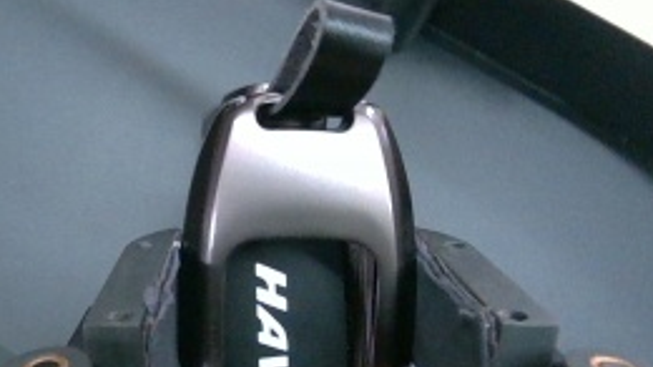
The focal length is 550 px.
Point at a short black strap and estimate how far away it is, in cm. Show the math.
Location: (342, 43)
Edges: (306, 118), (360, 10)
Span in the image = sqrt((360 - 306)^2 + (118 - 10)^2) = 121 px
Actual span: about 1.8 cm
Depth = focal length * actual span / span in the image = 550 * 1.8 / 121 = 8.2 cm
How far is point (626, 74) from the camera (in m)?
0.13
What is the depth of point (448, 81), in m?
0.15
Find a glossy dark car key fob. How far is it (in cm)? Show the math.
Location: (297, 235)
Edges: (182, 270), (413, 270)
Span in the image = 413 - 182 = 231 px
Actual span: about 3.8 cm
Depth = focal length * actual span / span in the image = 550 * 3.8 / 231 = 9.0 cm
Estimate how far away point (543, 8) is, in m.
0.13
